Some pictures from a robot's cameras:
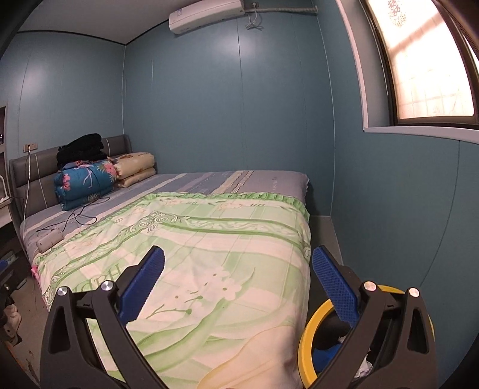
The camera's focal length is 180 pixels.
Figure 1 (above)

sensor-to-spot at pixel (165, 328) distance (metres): 0.26
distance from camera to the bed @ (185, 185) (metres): 1.50
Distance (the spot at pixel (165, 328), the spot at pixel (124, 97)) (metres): 2.97
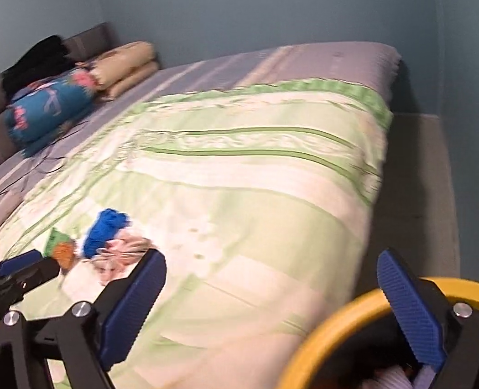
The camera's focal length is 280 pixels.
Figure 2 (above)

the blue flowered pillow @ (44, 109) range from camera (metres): 1.31
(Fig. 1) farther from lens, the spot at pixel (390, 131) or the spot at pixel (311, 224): spot at pixel (311, 224)
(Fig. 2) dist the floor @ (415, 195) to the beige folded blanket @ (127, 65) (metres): 2.01
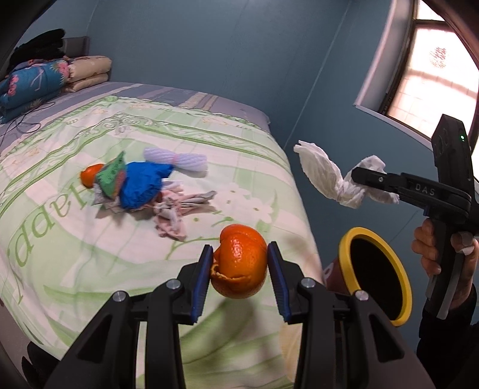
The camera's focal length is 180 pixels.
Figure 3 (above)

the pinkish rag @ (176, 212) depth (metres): 0.27
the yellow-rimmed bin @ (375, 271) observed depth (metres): 0.40
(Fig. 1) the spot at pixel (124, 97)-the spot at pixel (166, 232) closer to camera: spot at pixel (166, 232)
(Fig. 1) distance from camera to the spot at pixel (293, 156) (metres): 1.69
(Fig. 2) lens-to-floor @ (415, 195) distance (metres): 0.98
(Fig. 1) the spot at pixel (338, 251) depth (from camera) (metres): 1.18
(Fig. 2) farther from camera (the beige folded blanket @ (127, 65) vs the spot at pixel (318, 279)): beige folded blanket @ (127, 65)
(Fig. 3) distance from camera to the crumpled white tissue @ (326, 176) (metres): 0.21
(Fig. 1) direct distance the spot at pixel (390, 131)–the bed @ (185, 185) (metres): 1.44
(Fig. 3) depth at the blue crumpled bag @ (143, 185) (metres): 0.25
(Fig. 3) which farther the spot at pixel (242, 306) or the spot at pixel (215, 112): spot at pixel (215, 112)
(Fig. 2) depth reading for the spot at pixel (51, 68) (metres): 1.39
